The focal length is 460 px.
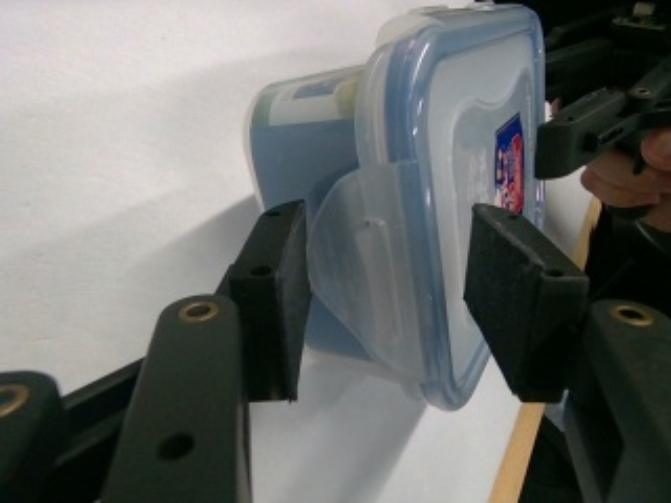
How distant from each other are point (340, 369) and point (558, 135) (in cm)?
11.5

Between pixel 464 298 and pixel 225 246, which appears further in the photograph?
pixel 225 246

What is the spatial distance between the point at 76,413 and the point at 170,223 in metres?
0.07

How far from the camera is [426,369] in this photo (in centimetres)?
11.3

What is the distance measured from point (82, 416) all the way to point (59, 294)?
51mm

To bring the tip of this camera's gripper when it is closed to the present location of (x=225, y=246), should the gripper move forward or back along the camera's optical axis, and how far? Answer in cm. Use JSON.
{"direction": "forward", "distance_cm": 2.9}

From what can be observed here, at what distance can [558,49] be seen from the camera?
21.8 cm

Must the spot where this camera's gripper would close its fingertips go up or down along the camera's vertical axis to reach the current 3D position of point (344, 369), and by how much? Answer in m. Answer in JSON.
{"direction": "down", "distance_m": 0.035}

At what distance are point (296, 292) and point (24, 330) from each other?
60 mm

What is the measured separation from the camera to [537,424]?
0.23 metres

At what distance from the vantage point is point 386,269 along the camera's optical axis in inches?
4.19

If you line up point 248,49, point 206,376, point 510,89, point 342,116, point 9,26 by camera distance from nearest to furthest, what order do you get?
point 206,376 < point 342,116 < point 9,26 < point 510,89 < point 248,49

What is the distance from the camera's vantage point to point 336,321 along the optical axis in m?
0.14

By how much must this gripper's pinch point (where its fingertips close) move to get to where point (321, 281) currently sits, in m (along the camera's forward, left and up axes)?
(0.015, 0.019, -0.006)

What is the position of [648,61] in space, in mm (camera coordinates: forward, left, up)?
(204, -147, 89)

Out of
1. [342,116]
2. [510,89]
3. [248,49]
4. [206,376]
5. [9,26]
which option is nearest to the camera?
[206,376]

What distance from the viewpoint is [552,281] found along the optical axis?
0.07 meters

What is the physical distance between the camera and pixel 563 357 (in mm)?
78

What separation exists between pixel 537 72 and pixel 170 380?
0.17 metres

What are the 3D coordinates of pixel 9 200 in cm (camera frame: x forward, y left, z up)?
(11.1, 7.7, 1.2)

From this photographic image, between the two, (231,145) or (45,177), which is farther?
(231,145)

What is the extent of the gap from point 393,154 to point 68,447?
0.248ft

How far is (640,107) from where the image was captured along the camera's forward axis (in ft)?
0.55

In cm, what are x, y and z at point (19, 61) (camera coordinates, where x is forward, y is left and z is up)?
(12.7, 8.5, 5.2)

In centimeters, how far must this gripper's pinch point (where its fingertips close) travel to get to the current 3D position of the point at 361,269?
0.9

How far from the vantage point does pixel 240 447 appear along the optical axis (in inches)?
2.05
